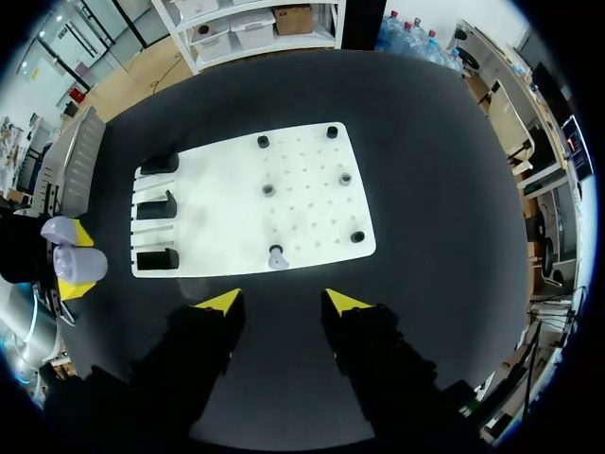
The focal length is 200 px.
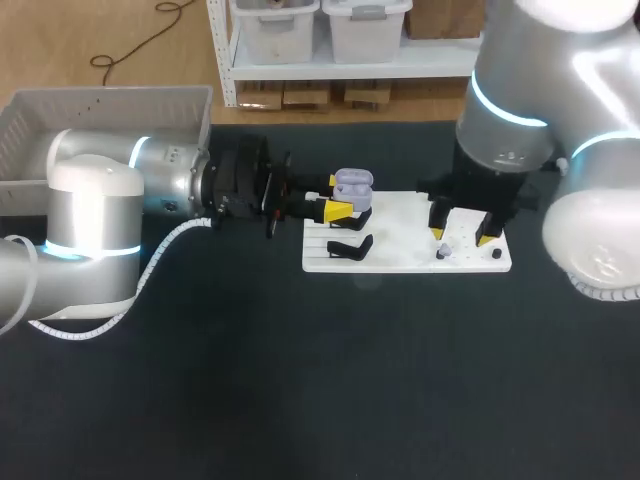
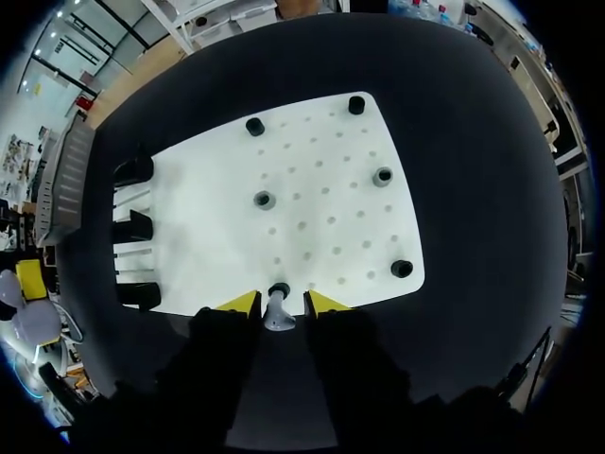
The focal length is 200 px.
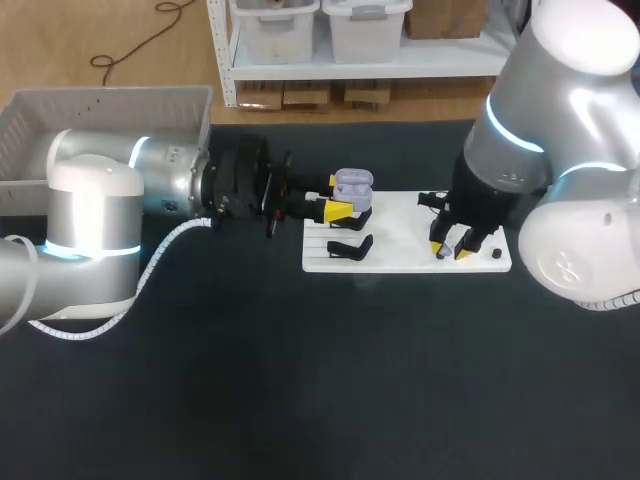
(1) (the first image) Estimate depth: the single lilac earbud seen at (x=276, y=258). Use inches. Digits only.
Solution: 6.4
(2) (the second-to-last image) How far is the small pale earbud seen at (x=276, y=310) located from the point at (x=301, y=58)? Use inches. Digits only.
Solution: 8.9
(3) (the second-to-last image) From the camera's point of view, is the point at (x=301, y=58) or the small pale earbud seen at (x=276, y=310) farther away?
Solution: point at (x=301, y=58)
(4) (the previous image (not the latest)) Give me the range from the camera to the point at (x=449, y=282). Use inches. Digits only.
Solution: 4.4
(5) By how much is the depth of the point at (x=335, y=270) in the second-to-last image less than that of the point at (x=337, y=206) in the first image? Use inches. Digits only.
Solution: 3.0
